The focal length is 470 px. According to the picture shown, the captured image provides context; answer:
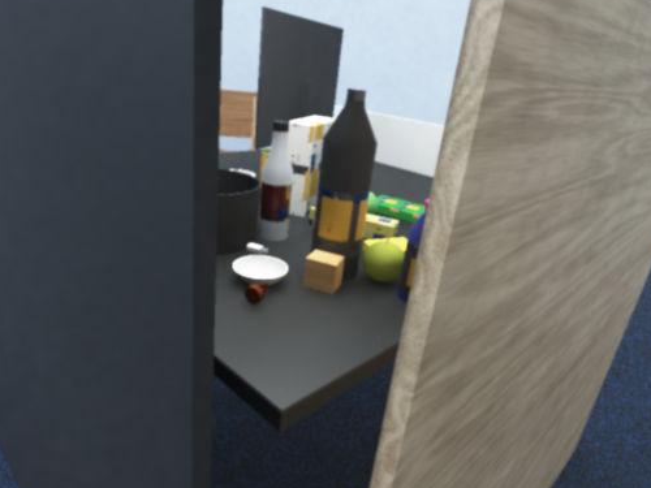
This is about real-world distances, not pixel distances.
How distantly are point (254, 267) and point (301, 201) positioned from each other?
33.5 cm

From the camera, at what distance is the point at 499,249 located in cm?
38.2

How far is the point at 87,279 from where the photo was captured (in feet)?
1.606

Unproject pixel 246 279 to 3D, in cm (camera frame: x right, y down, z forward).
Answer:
(-12.3, 5.5, 73.1)

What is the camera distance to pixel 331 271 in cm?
74.4

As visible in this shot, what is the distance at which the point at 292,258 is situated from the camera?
874 millimetres

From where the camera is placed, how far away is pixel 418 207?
1214 mm

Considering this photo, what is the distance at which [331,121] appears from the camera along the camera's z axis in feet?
3.725

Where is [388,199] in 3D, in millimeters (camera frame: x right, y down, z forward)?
(168, -118, 1253)

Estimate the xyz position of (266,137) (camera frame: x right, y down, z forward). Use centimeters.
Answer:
(-16.6, -29.9, 131.2)

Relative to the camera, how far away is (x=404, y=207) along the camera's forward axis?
47.23 inches

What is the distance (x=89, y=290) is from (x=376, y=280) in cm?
47.4

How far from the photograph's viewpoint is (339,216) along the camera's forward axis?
762 millimetres

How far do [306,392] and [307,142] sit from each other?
65.0 centimetres

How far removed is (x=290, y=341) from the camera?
2.028ft

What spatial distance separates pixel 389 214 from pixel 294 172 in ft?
0.900

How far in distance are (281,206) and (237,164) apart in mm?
671

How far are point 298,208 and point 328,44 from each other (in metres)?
0.739
